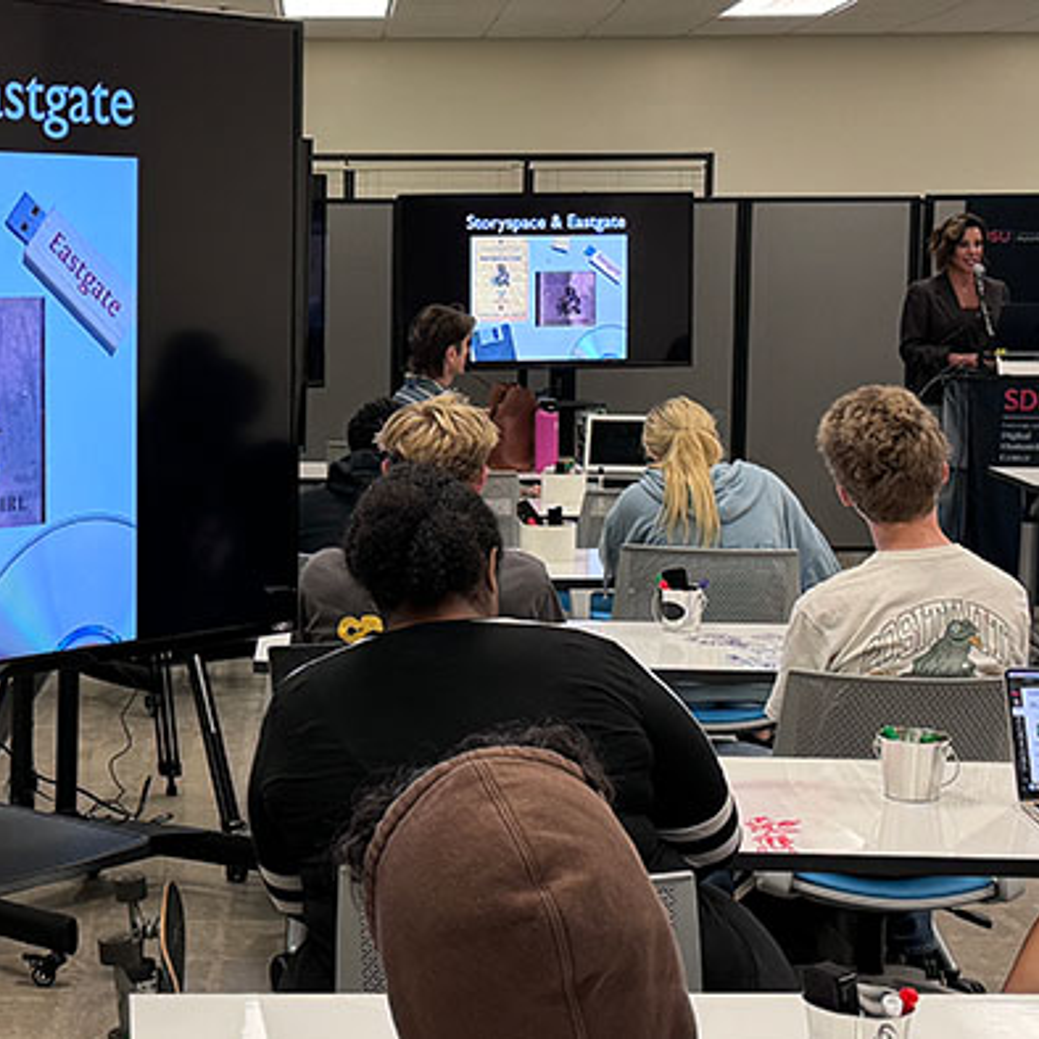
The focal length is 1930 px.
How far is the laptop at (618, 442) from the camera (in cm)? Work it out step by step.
Opposite edges: (611, 412), (611, 480)
Actual size: about 25.5 cm
Apparent size = 480 - 412 = 68 px
Depth = focal length * actual size / apparent size = 1930 * 25.5 / 68 = 723.8 cm
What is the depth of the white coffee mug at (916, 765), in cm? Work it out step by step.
Opposite edges: (879, 763), (959, 763)
Actual size: about 11.4 cm
Apparent size = 959 - 879 = 80 px
Depth = focal length * actual size / apparent size = 1930 * 11.4 / 80 = 275.0 cm
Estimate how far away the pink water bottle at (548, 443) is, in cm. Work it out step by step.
Opposite edges: (547, 409), (546, 470)
Actual size: about 23.0 cm
Apparent size = sqrt((547 - 546)^2 + (470 - 409)^2) = 61 px
Depth = focal length * actual size / apparent size = 1930 * 23.0 / 61 = 727.7 cm
